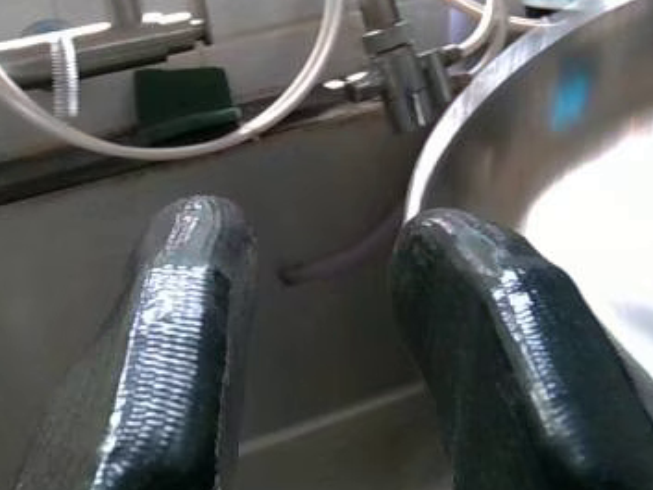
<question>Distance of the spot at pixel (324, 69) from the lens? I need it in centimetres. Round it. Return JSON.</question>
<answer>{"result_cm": 52}</answer>
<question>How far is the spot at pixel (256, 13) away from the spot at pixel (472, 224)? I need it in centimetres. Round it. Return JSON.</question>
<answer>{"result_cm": 44}</answer>
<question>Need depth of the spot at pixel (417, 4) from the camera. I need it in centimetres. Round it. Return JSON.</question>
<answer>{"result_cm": 48}</answer>
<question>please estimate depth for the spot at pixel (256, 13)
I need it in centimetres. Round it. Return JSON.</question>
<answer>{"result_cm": 50}</answer>
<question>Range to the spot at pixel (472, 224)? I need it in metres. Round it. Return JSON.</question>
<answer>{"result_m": 0.09}</answer>
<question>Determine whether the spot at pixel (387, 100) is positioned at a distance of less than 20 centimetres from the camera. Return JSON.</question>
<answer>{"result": false}</answer>
